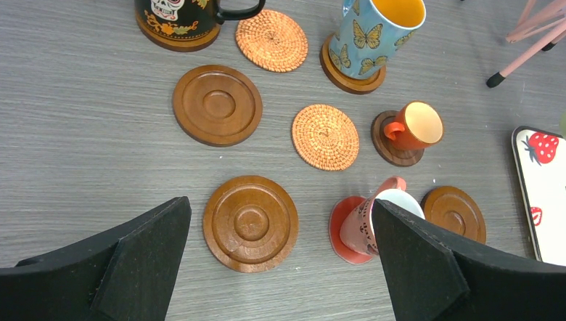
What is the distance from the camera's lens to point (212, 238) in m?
0.334

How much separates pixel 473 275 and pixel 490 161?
0.537m

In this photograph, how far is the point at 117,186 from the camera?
332 mm

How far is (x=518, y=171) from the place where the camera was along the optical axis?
502 millimetres

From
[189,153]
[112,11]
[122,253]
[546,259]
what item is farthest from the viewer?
[546,259]

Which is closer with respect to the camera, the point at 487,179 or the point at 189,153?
the point at 189,153

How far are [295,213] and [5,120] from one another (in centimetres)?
32.2

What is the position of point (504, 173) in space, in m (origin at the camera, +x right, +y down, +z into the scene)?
(0.370, 0.021, 0.515)

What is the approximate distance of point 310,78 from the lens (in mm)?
458

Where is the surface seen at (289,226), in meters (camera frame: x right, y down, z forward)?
(0.007, 0.078, 0.366)

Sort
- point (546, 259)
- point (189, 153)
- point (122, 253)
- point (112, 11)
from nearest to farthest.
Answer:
1. point (122, 253)
2. point (189, 153)
3. point (112, 11)
4. point (546, 259)

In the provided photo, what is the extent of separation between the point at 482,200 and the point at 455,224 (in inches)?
3.22

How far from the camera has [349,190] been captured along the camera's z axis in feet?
1.361

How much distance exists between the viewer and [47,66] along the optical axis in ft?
1.154

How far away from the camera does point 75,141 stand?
1.097ft

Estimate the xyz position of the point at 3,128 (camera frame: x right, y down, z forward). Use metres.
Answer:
(-0.285, -0.032, 0.318)

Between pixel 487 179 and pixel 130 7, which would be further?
pixel 487 179

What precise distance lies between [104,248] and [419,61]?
573 millimetres

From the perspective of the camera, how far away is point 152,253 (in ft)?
0.352

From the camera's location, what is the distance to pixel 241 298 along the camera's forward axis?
33.2 cm

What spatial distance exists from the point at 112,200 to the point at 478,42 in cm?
69.1

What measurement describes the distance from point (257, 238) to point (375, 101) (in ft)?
0.914

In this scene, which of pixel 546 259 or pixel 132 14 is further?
pixel 546 259
